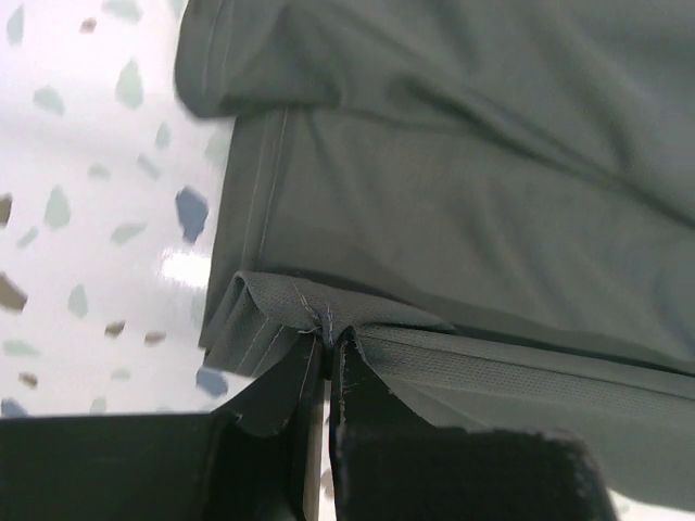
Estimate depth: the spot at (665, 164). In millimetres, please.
156 mm, roughly.
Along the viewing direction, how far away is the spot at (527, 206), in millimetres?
Approximately 170 mm.
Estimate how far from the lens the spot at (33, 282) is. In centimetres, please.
Close to 17.1 cm.
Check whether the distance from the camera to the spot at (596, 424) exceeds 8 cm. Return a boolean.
True
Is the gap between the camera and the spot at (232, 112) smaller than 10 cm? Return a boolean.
False
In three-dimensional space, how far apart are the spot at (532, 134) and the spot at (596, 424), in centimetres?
approx 13.0 cm
